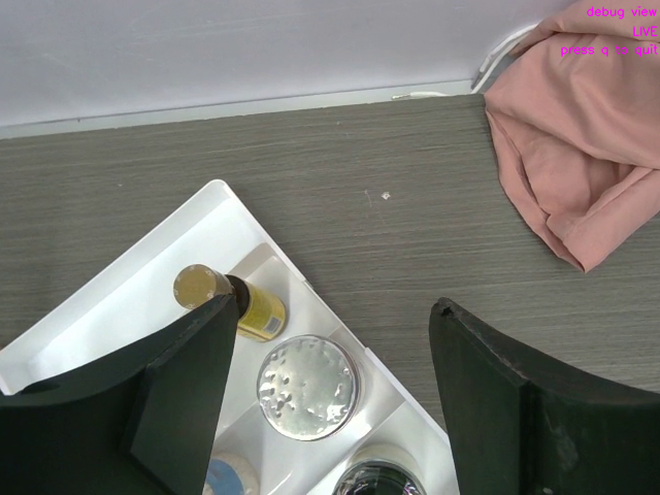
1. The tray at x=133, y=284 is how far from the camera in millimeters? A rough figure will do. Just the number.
443
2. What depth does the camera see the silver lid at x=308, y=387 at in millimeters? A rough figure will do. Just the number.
246
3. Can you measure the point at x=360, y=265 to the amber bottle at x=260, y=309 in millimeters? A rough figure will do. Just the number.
120
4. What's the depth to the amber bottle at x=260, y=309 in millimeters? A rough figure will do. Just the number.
336
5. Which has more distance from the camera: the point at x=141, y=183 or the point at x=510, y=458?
point at x=141, y=183
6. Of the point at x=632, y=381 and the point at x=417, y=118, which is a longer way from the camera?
point at x=417, y=118
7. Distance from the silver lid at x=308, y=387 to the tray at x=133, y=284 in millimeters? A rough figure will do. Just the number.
272
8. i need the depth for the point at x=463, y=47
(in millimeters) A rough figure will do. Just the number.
435
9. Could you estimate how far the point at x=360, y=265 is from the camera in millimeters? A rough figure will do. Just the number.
419
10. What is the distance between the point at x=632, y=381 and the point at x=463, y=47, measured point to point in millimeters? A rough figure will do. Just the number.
336
